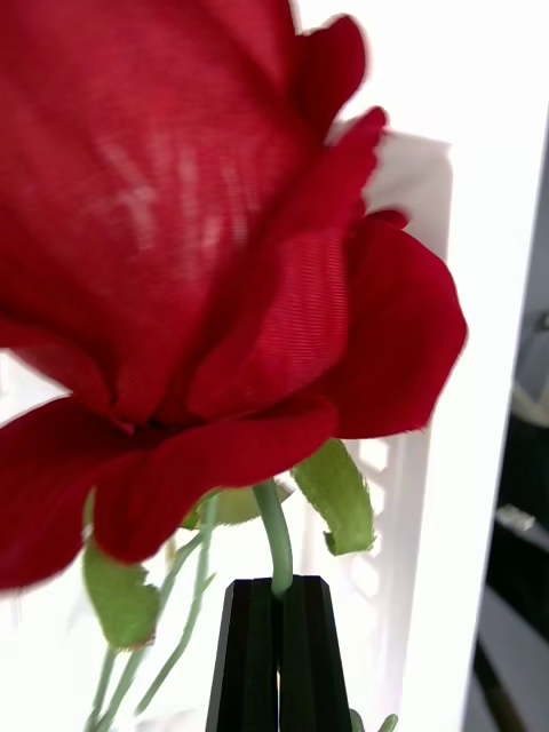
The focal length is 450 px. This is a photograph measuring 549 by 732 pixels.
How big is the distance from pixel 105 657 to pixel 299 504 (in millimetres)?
150

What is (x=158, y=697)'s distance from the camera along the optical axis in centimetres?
29.5

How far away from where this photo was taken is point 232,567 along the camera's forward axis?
29.7cm

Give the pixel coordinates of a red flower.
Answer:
[207,262]

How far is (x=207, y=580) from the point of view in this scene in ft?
0.942

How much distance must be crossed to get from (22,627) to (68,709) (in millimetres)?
67

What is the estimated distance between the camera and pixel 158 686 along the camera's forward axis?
11.41 inches

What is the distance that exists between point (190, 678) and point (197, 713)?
0.026 meters

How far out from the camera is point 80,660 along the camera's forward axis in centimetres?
27.5

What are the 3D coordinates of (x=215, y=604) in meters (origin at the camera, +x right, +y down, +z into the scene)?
(-0.035, 0.157, 0.296)

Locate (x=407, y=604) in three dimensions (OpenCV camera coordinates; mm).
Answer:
(74, 126, 237)

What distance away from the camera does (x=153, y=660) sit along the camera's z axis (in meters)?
0.290

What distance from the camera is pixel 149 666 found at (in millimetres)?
290

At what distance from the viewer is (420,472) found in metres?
0.219
